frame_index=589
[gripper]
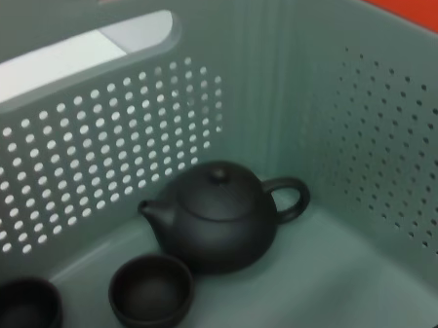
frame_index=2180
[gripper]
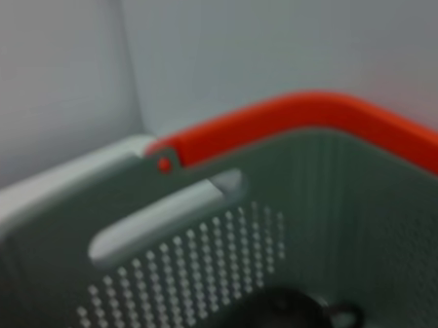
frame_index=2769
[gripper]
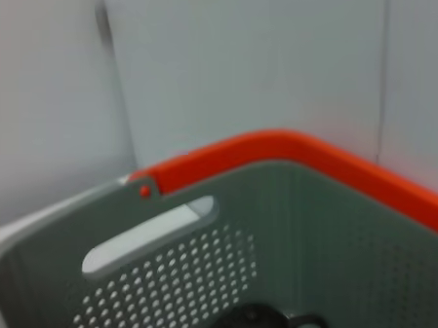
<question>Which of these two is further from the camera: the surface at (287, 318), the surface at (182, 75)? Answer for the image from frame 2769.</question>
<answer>the surface at (182, 75)</answer>
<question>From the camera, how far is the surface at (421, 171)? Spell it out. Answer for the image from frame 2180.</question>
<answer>thirty-five centimetres</answer>
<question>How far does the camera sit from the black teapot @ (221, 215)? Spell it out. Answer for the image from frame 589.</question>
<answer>thirty-six centimetres</answer>
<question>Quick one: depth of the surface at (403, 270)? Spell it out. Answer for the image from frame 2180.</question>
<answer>forty-one centimetres</answer>
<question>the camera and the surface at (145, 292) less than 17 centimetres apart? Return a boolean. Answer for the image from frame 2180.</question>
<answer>false</answer>
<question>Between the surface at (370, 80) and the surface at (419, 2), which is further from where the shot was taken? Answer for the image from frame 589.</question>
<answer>the surface at (370, 80)</answer>
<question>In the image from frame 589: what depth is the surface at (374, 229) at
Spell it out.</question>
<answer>thirty-nine centimetres</answer>
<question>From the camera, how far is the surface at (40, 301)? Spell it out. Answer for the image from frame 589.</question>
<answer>thirty-seven centimetres</answer>
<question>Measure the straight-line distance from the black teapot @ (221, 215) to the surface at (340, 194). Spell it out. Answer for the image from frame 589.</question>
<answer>nine centimetres</answer>
